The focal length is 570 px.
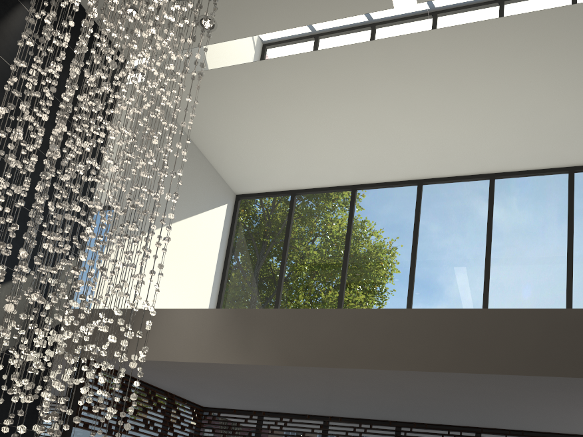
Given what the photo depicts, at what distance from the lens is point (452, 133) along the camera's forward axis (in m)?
6.81

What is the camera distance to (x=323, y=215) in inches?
313

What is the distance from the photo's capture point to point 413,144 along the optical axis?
7079 millimetres

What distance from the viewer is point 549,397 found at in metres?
4.30

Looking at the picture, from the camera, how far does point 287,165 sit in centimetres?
780

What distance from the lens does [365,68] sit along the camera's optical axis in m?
6.17

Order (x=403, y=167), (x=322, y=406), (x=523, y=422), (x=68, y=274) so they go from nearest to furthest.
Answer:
(x=68, y=274), (x=523, y=422), (x=322, y=406), (x=403, y=167)

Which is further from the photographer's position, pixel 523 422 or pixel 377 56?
pixel 377 56

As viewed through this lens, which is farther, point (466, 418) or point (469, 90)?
point (469, 90)

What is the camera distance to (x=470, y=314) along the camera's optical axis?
421 centimetres

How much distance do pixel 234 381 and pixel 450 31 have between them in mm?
3713

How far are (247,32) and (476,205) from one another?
332cm

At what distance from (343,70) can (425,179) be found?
207 centimetres

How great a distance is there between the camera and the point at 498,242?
6888 millimetres

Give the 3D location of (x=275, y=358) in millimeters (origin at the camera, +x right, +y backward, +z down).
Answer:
(-134, -4591, 1130)

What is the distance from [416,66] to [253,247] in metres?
3.24

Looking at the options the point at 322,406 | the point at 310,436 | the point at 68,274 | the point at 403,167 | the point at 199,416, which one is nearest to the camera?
the point at 68,274

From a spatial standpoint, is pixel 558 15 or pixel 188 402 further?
pixel 188 402

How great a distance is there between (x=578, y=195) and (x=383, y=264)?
2.32 metres

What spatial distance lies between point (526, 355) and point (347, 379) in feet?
4.75

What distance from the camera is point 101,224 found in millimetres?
4115

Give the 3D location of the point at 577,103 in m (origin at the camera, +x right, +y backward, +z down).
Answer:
(2.84, -6.16, -1.10)

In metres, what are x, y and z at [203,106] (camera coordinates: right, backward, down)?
(-1.00, -7.01, -1.23)
